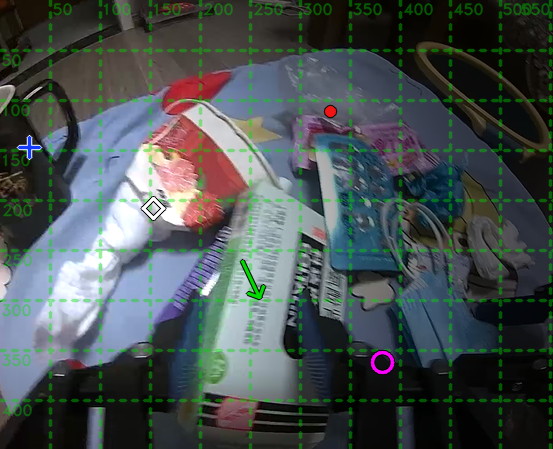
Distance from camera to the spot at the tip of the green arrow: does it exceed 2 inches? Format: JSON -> {"value": true}
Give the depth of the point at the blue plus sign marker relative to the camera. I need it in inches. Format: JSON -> {"value_in": 5.0}
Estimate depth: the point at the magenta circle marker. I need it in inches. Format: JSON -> {"value_in": 2.8}
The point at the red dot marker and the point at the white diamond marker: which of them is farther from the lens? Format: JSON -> {"value": "point at the red dot marker"}
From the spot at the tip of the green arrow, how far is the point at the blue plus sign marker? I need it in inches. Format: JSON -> {"value_in": 7.1}
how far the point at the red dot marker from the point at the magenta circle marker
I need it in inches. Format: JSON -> {"value_in": 7.6}
